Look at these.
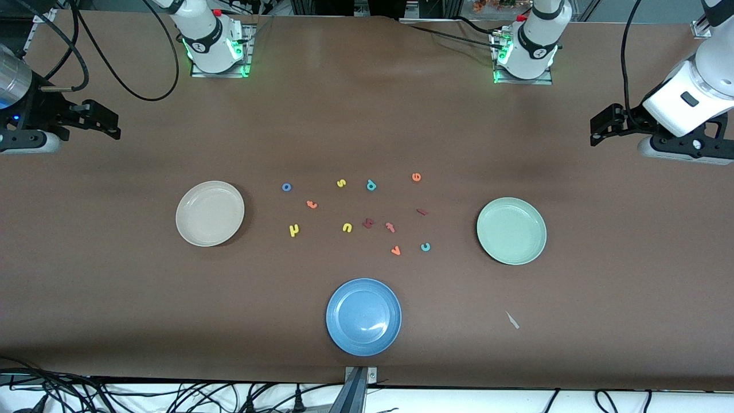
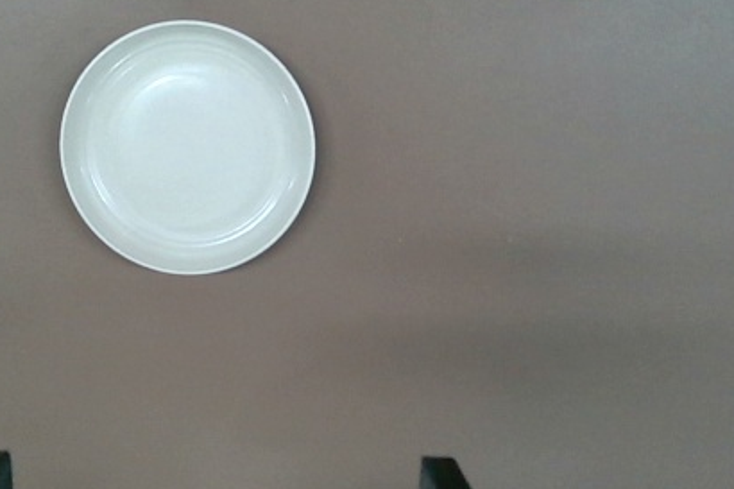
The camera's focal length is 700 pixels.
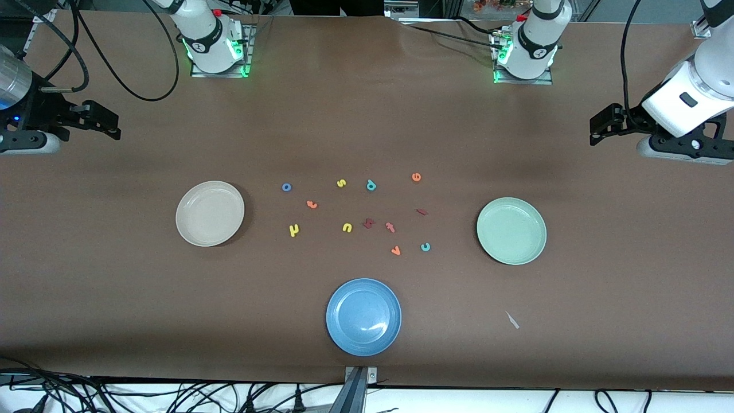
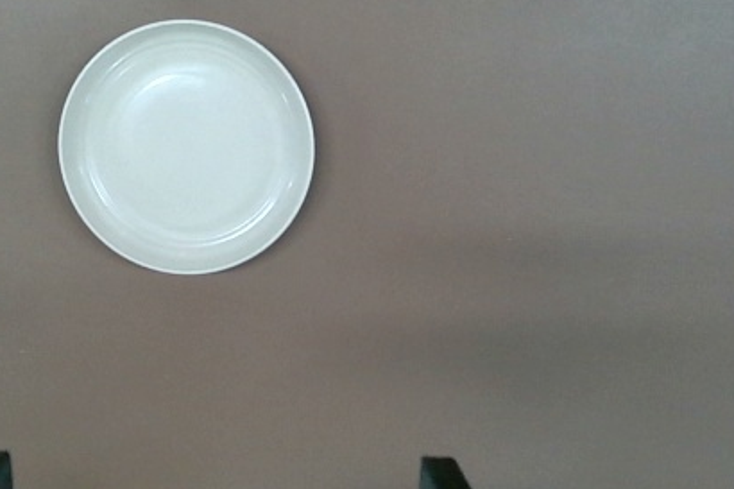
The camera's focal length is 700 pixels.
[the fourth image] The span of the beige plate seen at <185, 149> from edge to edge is 20.1 cm.
